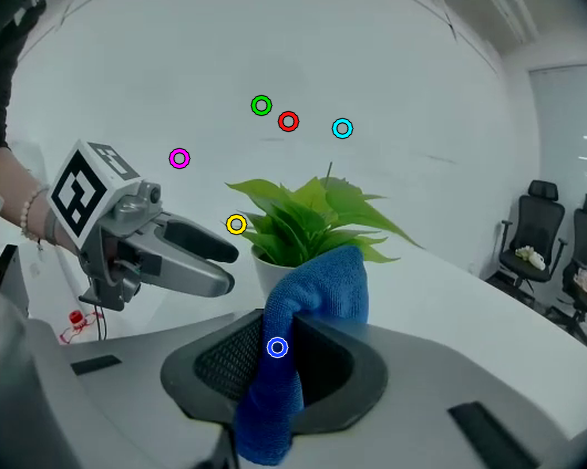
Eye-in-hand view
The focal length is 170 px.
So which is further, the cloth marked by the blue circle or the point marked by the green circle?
The farther one is the point marked by the green circle.
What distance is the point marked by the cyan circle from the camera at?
Its depth is about 48.4 cm.
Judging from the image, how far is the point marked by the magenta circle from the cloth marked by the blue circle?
Around 55.8 cm.
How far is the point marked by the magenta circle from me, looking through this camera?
41.9 cm.
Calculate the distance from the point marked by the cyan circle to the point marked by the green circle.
Approximately 27.3 cm.
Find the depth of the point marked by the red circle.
It's roughly 44.9 cm from the lens.
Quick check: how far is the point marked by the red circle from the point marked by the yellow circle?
Somewhere around 36.6 cm.
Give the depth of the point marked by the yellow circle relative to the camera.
52.4 cm from the camera.
